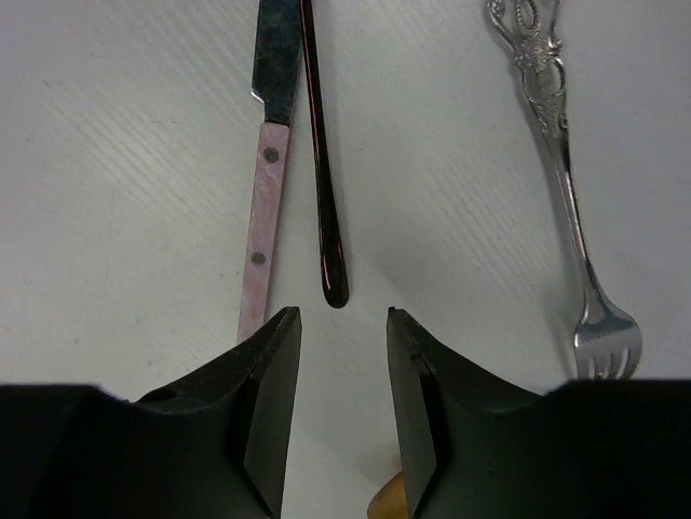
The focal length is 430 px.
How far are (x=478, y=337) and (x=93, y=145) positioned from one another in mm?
195

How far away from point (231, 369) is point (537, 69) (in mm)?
152

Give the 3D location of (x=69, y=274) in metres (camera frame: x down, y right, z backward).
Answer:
(0.008, -0.133, -0.206)

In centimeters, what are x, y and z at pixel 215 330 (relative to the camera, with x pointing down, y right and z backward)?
(3.6, -6.3, -21.3)

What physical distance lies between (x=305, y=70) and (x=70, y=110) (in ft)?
0.33

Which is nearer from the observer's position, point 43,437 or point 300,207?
point 43,437

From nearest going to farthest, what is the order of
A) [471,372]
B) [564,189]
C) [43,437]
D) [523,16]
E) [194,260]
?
[43,437] < [471,372] < [523,16] < [564,189] < [194,260]

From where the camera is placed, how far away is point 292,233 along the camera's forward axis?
7.50 inches

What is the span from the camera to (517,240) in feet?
0.61

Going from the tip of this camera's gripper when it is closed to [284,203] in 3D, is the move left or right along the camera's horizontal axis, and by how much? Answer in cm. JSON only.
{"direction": "left", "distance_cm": 2.5}

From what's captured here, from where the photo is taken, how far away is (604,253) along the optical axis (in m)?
0.18

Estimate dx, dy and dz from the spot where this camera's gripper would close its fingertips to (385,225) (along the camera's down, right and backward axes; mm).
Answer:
(-35, 19, -38)

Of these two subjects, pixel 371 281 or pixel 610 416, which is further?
pixel 371 281

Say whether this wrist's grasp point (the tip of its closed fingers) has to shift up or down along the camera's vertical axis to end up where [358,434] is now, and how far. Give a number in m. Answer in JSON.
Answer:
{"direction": "down", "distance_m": 0.076}

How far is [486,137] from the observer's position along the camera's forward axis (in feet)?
0.56

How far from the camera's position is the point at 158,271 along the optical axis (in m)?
0.20

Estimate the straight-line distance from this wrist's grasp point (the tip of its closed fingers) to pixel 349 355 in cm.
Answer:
7.0

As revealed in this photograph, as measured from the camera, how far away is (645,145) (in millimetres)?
167

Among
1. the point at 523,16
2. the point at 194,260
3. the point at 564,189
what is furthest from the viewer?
the point at 194,260

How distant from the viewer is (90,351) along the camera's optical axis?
0.22m

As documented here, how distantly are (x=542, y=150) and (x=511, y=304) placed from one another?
70mm

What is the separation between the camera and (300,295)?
20.2 cm

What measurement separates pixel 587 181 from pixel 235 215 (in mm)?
150

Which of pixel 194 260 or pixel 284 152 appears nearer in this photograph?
pixel 284 152

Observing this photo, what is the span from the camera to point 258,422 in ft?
0.27

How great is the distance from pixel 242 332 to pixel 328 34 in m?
0.14

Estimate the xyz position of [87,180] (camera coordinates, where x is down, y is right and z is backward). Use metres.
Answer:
(-0.034, -0.112, -0.187)
